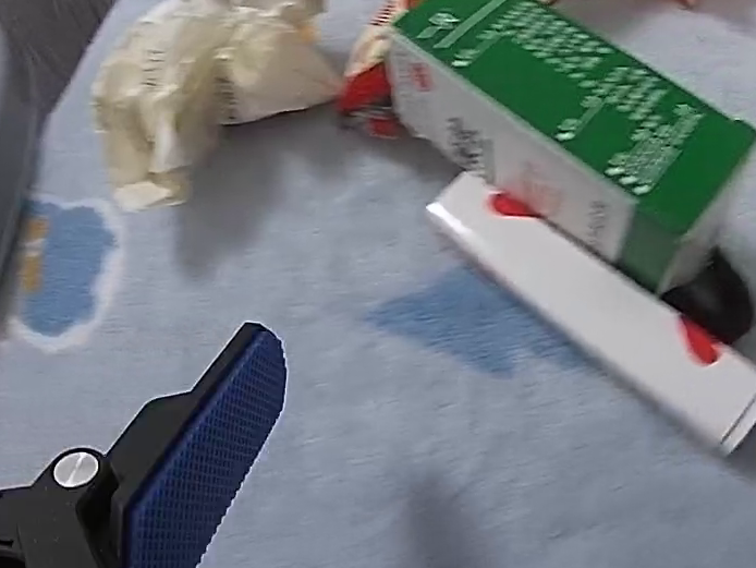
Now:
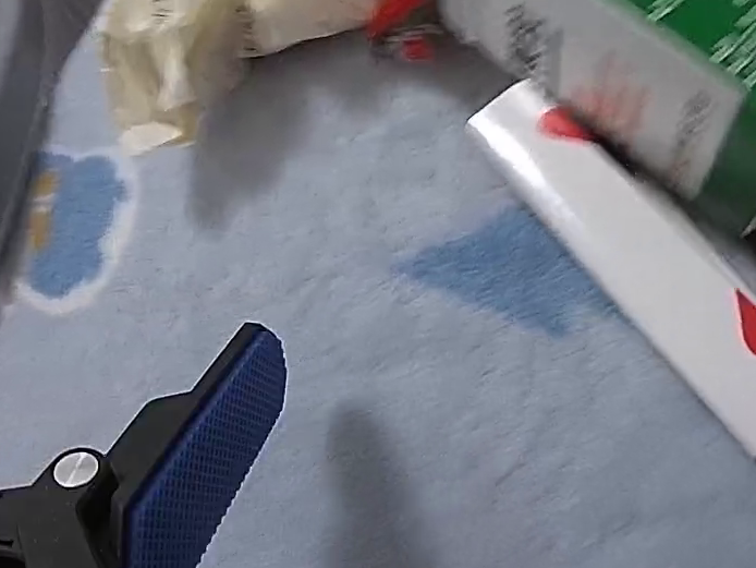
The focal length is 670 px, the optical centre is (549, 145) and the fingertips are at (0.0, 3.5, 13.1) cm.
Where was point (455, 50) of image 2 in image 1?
[410, 137]
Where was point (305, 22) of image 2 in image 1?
[282, 96]
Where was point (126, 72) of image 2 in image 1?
[119, 135]
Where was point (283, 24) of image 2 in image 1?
[262, 98]
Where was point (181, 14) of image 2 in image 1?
[173, 87]
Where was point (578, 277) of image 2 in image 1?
[520, 324]
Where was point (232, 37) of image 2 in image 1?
[214, 105]
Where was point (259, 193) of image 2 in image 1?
[241, 247]
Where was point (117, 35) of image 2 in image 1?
[110, 99]
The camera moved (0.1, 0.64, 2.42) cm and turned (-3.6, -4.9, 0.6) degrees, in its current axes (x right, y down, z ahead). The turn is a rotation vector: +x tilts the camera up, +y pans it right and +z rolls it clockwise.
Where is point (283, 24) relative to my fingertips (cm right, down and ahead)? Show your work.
In image 1: (262, 98)
Lens distortion: too large to triangulate
Depth by eye ≈ 15.4 cm
Right of the camera ≈ -6.5 cm
Down from the camera ≈ -3.0 cm
Offset = (right, down, depth) − fingertips = (-6.5, -3.0, 15.4) − (0.0, 3.5, 13.1) = (-6.5, -6.5, 2.3) cm
Between the fingers? no
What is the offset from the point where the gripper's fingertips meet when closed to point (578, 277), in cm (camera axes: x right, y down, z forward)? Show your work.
In image 1: (520, 324)
Lens distortion: small
Without the rotation = (520, 324) rotated by (3.6, 4.9, -0.6) degrees = (579, 280)
Parallax in y = 280 − 277 = 3 px, too small to triangulate
Depth by eye ≈ 13.2 cm
Right of the camera = (x − centre x) × depth ÷ focal length = (578 − 549) × 13.2 ÷ 670 = 0.6 cm
Down from the camera = (y − centre y) × depth ÷ focal length = (277 − 145) × 13.2 ÷ 670 = 2.6 cm
Offset = (right, down, depth) − fingertips = (0.6, 2.6, 13.2) − (0.0, 3.5, 13.1) = (0.6, -0.9, 0.1) cm
Between the fingers? yes
